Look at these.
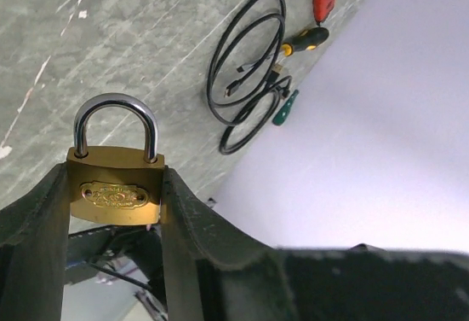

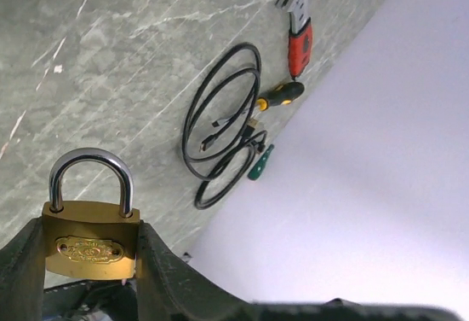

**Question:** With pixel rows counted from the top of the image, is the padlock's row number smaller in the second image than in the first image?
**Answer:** No.

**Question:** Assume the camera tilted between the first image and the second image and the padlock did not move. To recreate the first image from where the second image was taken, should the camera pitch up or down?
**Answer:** Down.

